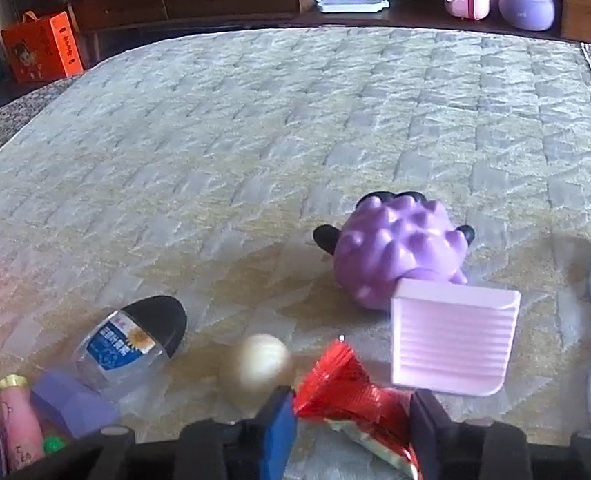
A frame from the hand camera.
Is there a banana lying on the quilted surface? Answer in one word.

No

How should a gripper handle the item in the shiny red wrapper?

Grip it gently so the thin wrapper doesn't tear and the contents aren't crushed.

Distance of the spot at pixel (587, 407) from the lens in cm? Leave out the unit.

15.9

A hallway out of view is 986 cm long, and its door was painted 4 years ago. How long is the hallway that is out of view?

986 cm

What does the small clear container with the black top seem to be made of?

Clear plastic

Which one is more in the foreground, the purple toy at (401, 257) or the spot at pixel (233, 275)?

purple toy at (401, 257)

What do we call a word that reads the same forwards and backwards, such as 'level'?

A palindrome

